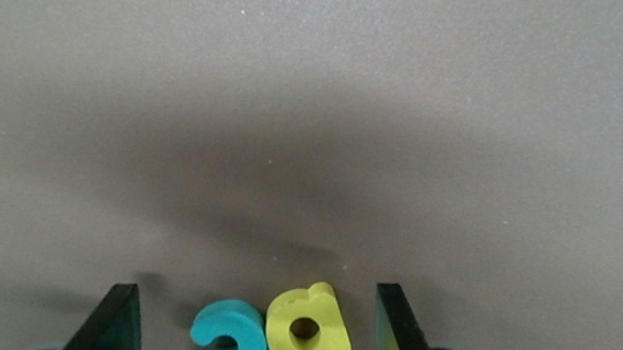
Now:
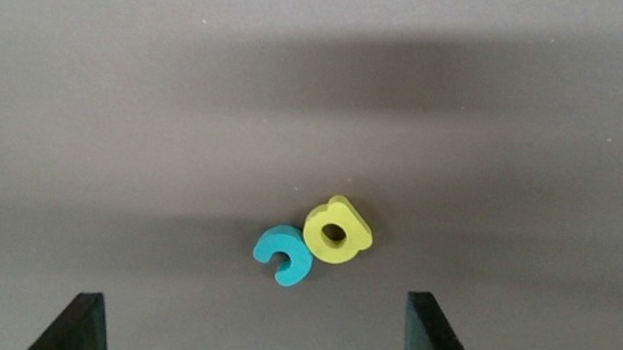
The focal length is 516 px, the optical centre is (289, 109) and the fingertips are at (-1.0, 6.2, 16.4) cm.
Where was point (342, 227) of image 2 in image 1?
[320, 325]
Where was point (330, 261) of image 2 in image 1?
out of view
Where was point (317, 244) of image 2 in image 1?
[280, 339]
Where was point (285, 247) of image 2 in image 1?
[236, 332]
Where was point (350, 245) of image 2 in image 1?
out of view
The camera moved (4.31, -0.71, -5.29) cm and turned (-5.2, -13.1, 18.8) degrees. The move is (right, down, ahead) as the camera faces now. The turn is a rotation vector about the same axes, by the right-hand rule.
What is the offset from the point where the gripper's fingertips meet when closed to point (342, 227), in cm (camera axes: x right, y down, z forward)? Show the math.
Match in image 1: (320, 325)
Lens distortion: small
Corrected for the turn = (320, 325) rotated by (5.2, 13.1, -18.8) degrees = (501, 241)
Parallax in x = 501 − 342 = 159 px
Pixels from centre = 501 − 289 = 212 px
Depth = (focal length × move right − pixels from centre × move ahead) ÷ parallax = (516 × 4.31 − 212 × (-5.29)) ÷ 159 = (2223.96 − (-1121.48)) ÷ 159 = 3345.44 ÷ 159 = 21.0 cm
Right of the camera = (x − centre x) × depth ÷ focal length = (342 − 289) × 21.0 ÷ 516 = 2.2 cm
Down from the camera = (y − centre y) × depth ÷ focal length = (227 − 109) × 21.0 ÷ 516 = 4.8 cm
Offset = (right, down, depth) − fingertips = (2.2, 4.8, 21.0) − (-1.0, 6.2, 16.4) = (3.2, -1.4, 4.6) cm
Would the fingertips close on that exact spot? no
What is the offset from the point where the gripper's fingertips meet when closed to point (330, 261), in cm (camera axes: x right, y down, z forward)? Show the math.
Match in image 1: out of view, so can't triangulate
Estimated depth ≈ 21.5 cm
Right of the camera = (x − centre x) × depth ÷ focal length = (330 − 289) × 21.5 ÷ 516 = 1.7 cm
Down from the camera = (y − centre y) × depth ÷ focal length = (261 − 109) × 21.5 ÷ 516 = 6.3 cm
Offset = (right, down, depth) − fingertips = (1.7, 6.3, 21.5) − (-1.0, 6.2, 16.4) = (2.7, 0.1, 5.1) cm
Would the fingertips close on that exact spot? no
